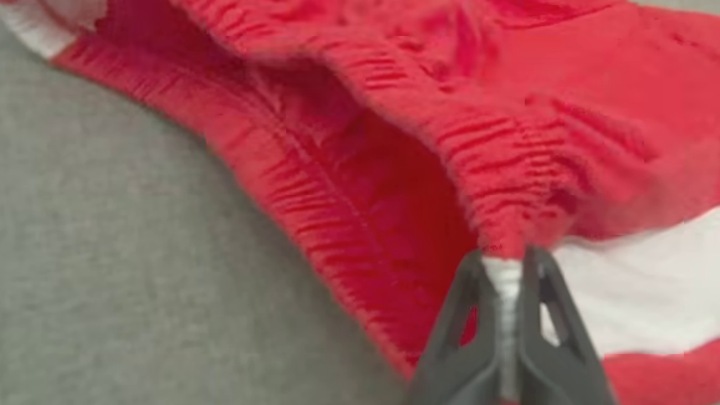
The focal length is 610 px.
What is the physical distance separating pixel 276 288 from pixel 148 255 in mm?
33

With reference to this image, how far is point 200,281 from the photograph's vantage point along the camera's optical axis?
175mm

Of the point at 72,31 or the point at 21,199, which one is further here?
the point at 72,31

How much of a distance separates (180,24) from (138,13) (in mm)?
14

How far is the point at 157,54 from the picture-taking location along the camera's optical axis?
0.690 feet

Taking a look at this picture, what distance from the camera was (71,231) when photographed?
17.9 cm

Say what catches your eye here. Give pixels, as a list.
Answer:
- garment [674, 121]

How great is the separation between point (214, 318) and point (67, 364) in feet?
0.105

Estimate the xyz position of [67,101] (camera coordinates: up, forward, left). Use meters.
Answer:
(0.030, 0.210, 0.084)

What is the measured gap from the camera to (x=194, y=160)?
0.662 ft

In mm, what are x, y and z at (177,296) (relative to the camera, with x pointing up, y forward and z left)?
(-24, 171, 45)

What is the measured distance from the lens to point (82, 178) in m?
0.191

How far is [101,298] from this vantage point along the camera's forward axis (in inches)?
6.63

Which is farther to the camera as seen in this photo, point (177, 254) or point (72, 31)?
point (72, 31)

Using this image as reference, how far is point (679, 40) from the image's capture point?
0.895 feet

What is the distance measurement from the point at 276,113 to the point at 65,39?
0.076 m

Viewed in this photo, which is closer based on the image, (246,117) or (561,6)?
(246,117)

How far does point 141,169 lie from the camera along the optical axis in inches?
7.70
